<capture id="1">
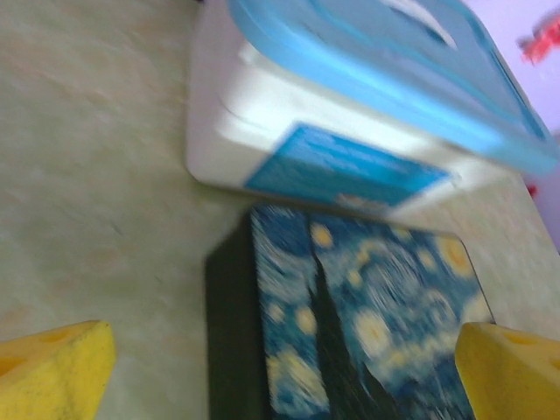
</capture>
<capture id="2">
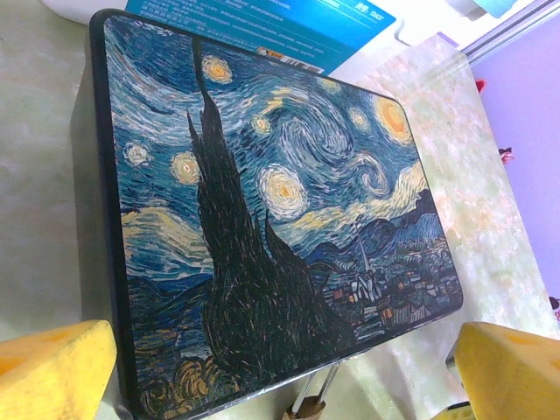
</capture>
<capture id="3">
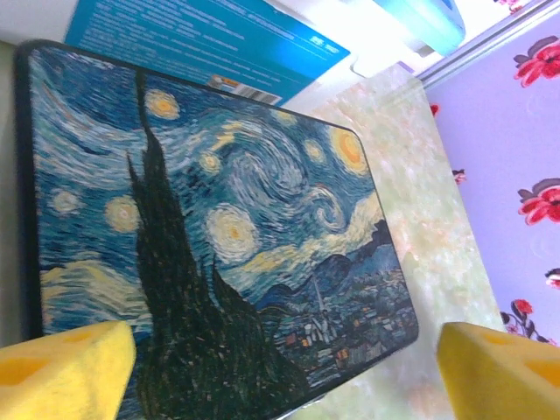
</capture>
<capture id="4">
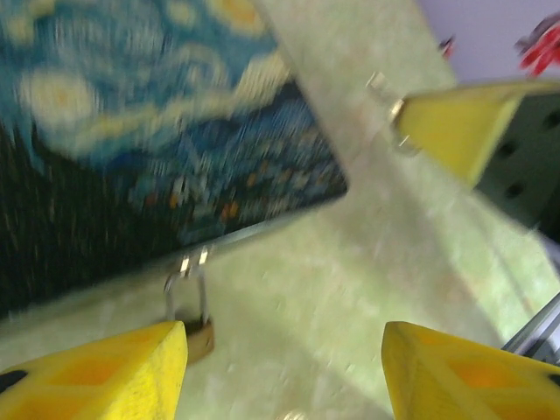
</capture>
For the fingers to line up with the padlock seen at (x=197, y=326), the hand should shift 5.5 cm left.
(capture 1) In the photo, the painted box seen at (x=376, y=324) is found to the right of the gripper.
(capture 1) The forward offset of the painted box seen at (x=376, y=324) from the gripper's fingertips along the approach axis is 10.0 cm.
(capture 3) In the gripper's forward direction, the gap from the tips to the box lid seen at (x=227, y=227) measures 7.8 cm.
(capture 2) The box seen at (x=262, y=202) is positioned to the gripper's left.
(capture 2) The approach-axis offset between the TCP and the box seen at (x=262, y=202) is 8.4 cm.
